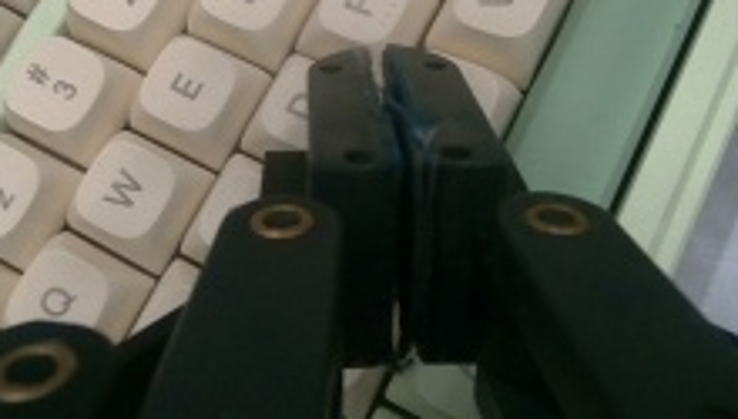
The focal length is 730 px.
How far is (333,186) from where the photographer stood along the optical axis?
0.266 feet

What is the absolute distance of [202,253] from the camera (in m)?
0.107

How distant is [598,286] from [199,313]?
1.42 inches

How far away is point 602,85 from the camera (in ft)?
0.350

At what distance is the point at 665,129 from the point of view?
0.110m

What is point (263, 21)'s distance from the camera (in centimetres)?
11.4

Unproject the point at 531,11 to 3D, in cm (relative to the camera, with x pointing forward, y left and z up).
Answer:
(10.9, -2.5, 3.0)

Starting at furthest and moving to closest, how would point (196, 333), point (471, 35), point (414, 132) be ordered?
1. point (471, 35)
2. point (414, 132)
3. point (196, 333)

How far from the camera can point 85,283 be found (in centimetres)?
10.7

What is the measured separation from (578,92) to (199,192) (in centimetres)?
5.9

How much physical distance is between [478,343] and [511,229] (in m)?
0.018

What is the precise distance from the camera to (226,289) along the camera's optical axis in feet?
0.220

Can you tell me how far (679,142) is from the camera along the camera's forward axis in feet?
0.362

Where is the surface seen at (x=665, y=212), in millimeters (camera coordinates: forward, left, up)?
(109, -43, 0)

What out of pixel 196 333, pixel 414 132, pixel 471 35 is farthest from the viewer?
pixel 471 35

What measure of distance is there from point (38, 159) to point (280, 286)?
0.063 metres

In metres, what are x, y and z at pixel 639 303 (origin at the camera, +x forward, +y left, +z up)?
(0.066, -0.024, -0.008)

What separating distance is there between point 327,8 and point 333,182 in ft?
0.142

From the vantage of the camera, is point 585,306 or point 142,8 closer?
point 585,306

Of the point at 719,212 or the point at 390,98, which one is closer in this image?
the point at 390,98

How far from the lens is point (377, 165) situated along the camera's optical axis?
81 mm

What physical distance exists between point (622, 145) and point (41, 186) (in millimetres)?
87

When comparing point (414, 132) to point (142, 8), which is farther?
point (142, 8)
